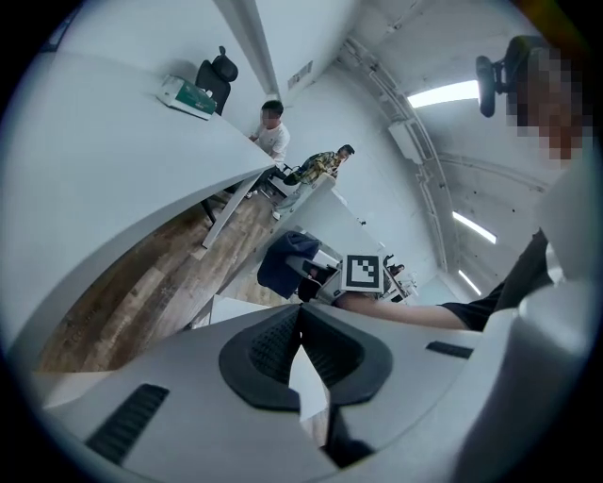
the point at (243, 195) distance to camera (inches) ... 29.6
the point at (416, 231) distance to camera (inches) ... 145.6
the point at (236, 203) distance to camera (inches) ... 29.9
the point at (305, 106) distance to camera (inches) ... 87.6
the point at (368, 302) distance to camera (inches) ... 8.1
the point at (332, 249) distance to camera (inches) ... 15.0
